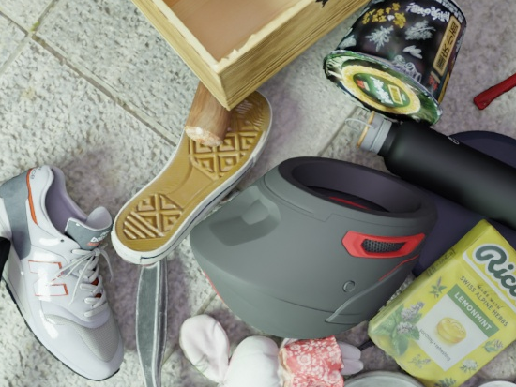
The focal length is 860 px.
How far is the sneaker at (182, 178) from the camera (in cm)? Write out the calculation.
Opposite edges: (264, 96), (122, 259)
Actual span parallel to the image plane ≈ 23.0 cm
Span in the image = √((264 − 122)² + (259 − 96)²) = 216 px
Distance from the camera = focal length × actual span ÷ span in the image = 860 × 23.0 ÷ 216 = 91.6 cm
